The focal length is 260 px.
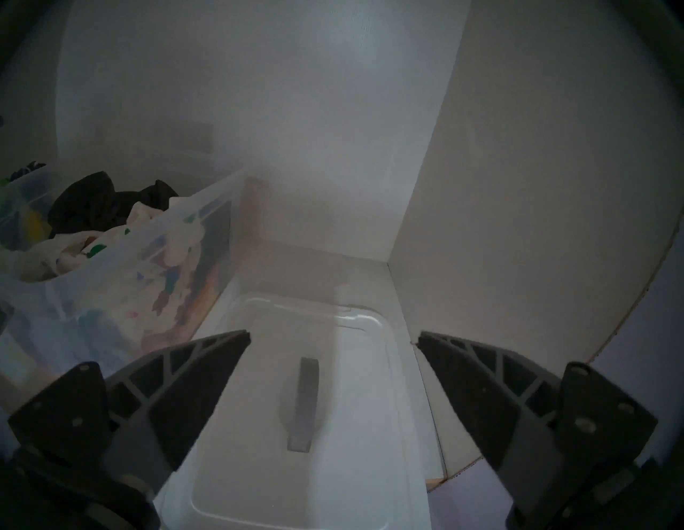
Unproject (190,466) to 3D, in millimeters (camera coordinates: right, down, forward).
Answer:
(-158, 219, 235)

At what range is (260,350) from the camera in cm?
39.0

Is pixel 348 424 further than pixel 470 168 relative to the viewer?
No

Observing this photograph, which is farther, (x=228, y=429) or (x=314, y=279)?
(x=314, y=279)

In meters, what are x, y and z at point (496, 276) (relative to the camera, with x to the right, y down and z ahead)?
(0.190, 0.018, 0.297)

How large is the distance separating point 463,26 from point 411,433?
718mm

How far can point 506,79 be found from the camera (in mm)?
301

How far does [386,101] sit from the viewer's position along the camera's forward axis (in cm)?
51.3

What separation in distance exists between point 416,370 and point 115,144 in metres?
0.836

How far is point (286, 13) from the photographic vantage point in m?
0.420

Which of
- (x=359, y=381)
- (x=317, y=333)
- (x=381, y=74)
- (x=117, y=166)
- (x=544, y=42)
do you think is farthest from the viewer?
(x=117, y=166)

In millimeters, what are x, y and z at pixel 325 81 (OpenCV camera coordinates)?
(-25, -365, 492)

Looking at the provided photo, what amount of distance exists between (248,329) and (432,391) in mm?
306

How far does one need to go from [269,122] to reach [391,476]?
646mm

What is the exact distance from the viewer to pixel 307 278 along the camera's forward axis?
57.9cm

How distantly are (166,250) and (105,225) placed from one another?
0.607ft

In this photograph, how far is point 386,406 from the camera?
354 mm

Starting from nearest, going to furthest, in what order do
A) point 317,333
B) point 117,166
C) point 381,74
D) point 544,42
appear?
point 544,42 < point 317,333 < point 381,74 < point 117,166

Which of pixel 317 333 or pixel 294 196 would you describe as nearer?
pixel 317 333

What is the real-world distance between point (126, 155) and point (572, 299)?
0.861 metres

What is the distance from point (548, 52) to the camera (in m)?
0.218

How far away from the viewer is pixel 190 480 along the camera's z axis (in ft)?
0.727

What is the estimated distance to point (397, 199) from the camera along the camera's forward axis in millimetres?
626
